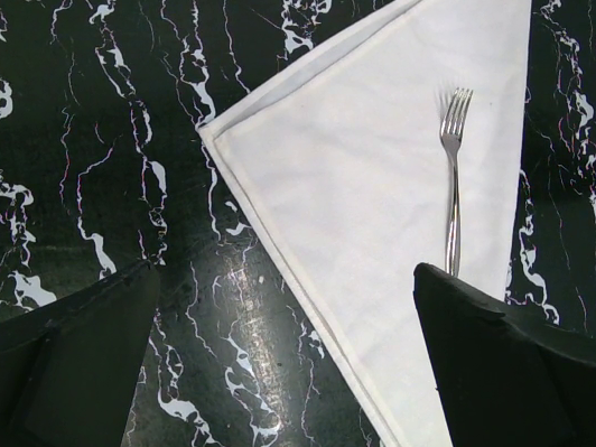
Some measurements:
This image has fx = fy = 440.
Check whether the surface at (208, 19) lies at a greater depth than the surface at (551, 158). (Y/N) N.
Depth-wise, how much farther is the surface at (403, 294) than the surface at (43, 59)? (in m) About 0.094 m.
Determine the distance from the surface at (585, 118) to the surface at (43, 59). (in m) About 0.574 m.
